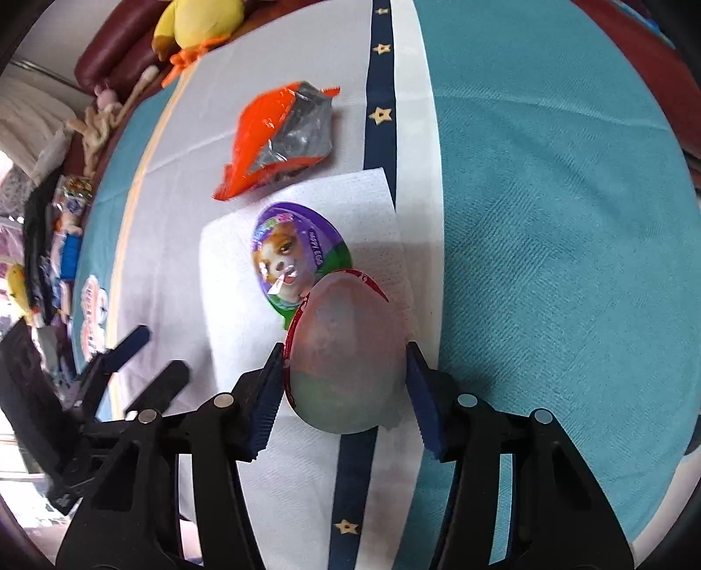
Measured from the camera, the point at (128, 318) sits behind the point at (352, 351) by 12.9 centimetres.
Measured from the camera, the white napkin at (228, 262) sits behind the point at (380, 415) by 5.7 centimetres.
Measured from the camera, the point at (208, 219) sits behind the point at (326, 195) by 4.5 centimetres.
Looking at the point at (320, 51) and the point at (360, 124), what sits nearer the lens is the point at (360, 124).
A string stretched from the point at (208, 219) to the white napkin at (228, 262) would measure 5.8 centimetres.
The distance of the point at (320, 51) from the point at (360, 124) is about 12.2 centimetres.
